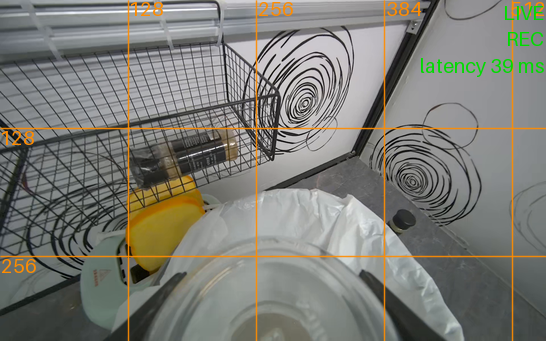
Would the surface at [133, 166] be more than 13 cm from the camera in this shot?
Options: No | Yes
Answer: Yes
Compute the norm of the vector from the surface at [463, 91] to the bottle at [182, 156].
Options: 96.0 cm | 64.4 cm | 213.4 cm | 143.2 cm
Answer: 64.4 cm
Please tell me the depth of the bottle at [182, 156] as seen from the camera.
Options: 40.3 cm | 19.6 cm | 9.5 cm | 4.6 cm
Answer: 19.6 cm
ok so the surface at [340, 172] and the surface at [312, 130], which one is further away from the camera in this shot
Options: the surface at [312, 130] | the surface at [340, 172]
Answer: the surface at [340, 172]
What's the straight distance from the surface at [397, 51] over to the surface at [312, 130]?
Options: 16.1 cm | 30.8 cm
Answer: 30.8 cm
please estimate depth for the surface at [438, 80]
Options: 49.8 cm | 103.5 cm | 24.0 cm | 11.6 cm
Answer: 49.8 cm
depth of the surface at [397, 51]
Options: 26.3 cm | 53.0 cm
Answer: 53.0 cm
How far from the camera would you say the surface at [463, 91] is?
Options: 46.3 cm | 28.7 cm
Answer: 46.3 cm
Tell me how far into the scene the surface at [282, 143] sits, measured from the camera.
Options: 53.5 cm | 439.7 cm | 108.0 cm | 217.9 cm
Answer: 53.5 cm
